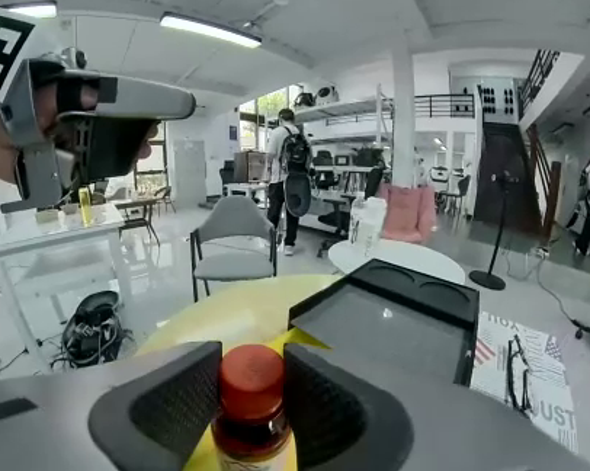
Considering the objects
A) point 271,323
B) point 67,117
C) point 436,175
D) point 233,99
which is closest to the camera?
point 67,117

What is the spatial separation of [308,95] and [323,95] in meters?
0.358

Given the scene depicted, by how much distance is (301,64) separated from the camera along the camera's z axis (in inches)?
120.22

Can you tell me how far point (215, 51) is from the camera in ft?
8.874

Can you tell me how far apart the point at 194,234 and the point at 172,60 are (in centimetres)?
352.3

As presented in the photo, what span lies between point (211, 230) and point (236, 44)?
3.073 m

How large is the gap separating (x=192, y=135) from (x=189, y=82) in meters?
1.698

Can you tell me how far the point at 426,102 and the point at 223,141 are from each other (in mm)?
6950

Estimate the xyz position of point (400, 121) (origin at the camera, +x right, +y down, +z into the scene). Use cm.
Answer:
(139.1, -144.3, 261.1)

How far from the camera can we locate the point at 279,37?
2.500 meters

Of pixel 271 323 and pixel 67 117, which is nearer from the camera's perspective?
pixel 67 117

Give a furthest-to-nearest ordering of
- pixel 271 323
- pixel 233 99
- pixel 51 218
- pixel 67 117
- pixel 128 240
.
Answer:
1. pixel 233 99
2. pixel 128 240
3. pixel 51 218
4. pixel 271 323
5. pixel 67 117

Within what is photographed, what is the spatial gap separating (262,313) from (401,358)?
0.801ft

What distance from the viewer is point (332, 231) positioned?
3393mm

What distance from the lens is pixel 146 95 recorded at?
123 mm

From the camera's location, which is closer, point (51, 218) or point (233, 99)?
point (51, 218)

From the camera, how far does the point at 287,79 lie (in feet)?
11.967

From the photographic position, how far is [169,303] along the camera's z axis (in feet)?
5.255

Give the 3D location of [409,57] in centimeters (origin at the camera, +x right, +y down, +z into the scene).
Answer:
(156.7, -226.2, 232.4)

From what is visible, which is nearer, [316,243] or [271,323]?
[271,323]

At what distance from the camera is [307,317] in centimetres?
27.8

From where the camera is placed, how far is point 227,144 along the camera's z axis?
5627 mm

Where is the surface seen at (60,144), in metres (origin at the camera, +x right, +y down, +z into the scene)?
(-0.184, -0.076, 0.109)
